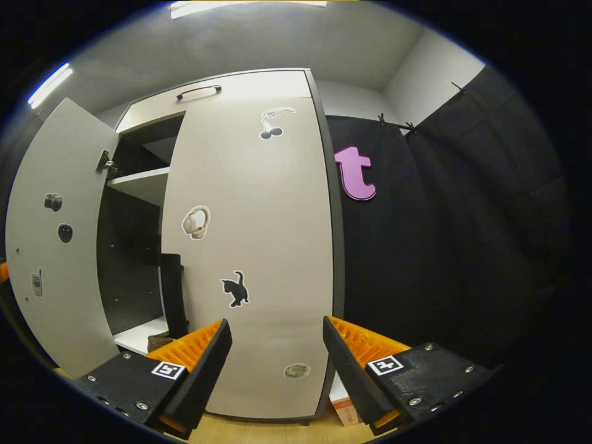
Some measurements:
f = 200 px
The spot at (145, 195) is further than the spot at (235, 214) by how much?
Around 0.146 m, I think.
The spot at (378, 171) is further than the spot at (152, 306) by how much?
Around 0.290 m, I think.
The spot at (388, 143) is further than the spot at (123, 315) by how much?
Around 0.459 m, I think.
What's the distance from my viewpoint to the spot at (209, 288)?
Roughly 0.229 m from the viewpoint.
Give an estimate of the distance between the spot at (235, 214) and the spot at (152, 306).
Approximately 0.489 m.
